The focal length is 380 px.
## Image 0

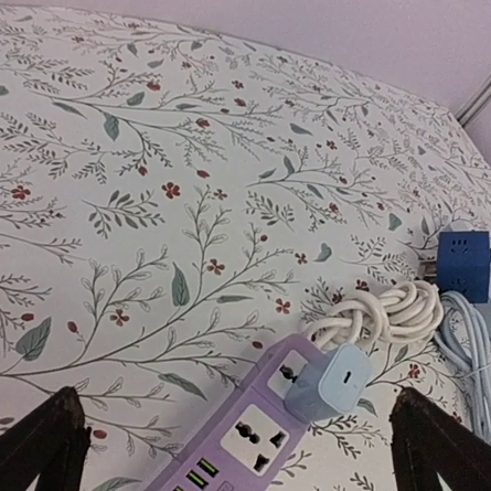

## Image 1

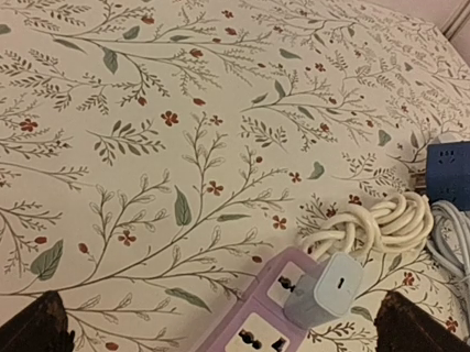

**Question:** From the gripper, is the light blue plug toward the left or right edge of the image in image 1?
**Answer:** right

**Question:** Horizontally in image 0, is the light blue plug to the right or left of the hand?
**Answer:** right

